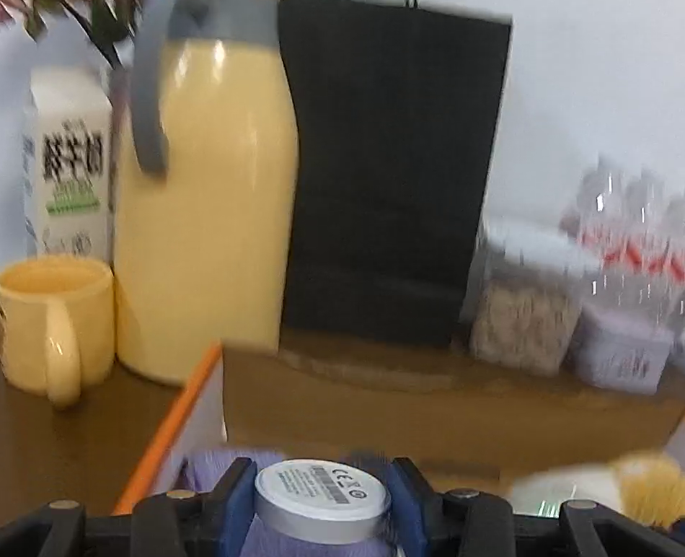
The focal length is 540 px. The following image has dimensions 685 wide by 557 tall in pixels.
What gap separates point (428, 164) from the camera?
0.484 meters

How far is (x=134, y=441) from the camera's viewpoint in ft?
1.039

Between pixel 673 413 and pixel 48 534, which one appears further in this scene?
pixel 673 413

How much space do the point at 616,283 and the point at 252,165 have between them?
0.432 m

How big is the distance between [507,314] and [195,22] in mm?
375

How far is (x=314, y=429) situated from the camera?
1.076 ft

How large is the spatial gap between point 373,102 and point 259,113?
148 mm

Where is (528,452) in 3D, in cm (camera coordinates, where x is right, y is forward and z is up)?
(12.4, 33.0, -11.2)

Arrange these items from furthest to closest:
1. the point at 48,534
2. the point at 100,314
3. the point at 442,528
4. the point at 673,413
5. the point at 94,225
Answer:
1. the point at 94,225
2. the point at 100,314
3. the point at 673,413
4. the point at 442,528
5. the point at 48,534

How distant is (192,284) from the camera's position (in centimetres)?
37.4

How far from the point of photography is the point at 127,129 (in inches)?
14.00

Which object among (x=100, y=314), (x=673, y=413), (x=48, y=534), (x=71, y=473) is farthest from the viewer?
(x=100, y=314)

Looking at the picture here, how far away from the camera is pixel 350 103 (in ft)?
1.574

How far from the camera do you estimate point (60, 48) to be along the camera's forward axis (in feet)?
1.845

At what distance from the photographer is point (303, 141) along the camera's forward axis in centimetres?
49.3

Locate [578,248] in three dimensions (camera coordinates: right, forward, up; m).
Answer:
(0.242, 0.517, 0.035)

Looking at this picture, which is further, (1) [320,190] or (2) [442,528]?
(1) [320,190]

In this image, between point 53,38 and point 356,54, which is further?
point 53,38

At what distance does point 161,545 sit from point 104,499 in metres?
0.227

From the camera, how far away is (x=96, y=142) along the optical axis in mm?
444

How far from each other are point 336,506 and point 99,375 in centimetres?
31.3

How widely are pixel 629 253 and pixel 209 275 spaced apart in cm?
46.3

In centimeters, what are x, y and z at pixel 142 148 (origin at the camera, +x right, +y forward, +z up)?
(-12.6, 32.1, 8.5)
